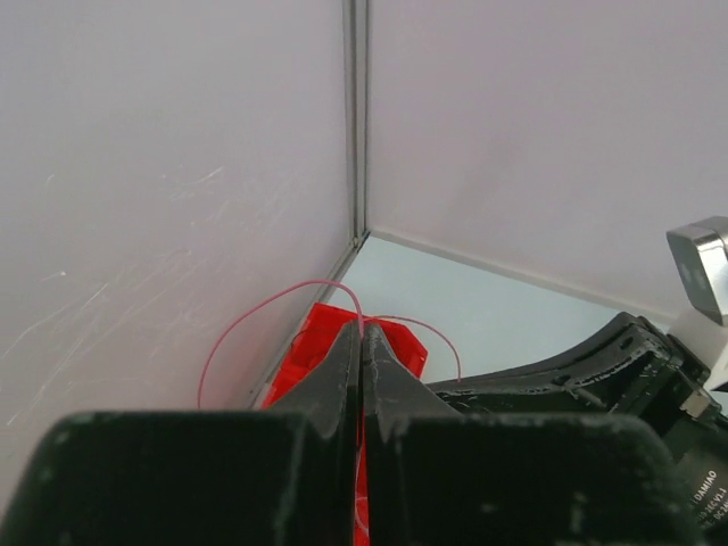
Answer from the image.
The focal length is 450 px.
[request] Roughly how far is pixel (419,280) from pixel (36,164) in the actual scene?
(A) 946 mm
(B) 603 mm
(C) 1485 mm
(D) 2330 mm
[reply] (B)
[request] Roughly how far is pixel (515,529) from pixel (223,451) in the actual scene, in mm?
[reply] 21 mm.
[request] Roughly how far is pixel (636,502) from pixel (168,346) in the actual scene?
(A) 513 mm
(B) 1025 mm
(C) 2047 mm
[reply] (A)
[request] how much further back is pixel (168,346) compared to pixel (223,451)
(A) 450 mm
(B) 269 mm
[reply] (A)
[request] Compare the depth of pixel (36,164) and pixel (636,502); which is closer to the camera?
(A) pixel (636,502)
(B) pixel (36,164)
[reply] (A)
